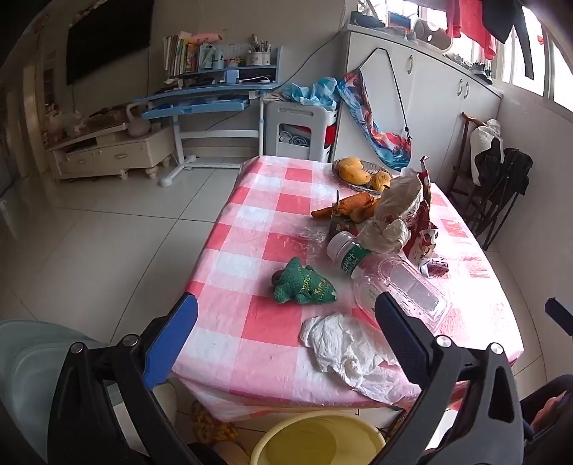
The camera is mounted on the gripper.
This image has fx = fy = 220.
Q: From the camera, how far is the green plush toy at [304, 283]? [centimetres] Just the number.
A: 22.8
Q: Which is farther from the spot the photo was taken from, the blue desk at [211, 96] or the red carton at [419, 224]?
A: blue desk
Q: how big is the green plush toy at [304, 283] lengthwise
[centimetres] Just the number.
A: 6.3
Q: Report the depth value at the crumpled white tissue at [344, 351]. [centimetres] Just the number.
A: 19.2
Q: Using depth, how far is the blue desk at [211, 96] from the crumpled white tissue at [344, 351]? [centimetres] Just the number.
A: 116.6
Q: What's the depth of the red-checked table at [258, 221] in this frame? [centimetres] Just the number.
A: 33.9
